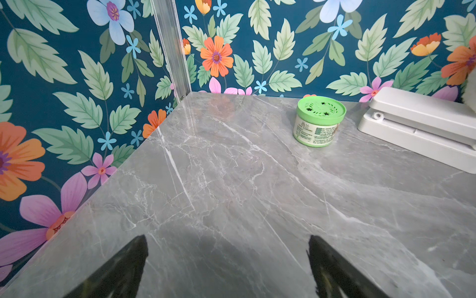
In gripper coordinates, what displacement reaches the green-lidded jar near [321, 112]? right: 13.4 cm, up: 2.1 cm, forward: 18.4 cm
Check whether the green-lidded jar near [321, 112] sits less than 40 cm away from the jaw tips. yes
